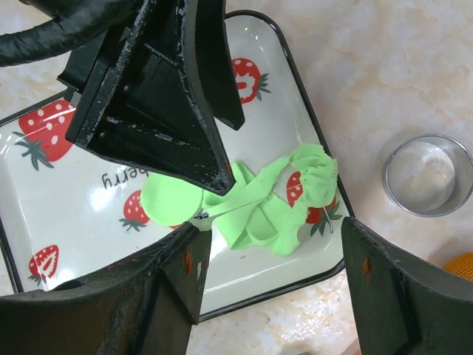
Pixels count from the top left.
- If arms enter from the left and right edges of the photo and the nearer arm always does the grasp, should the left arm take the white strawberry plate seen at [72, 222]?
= yes
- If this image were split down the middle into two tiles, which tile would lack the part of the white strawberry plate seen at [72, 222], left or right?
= right
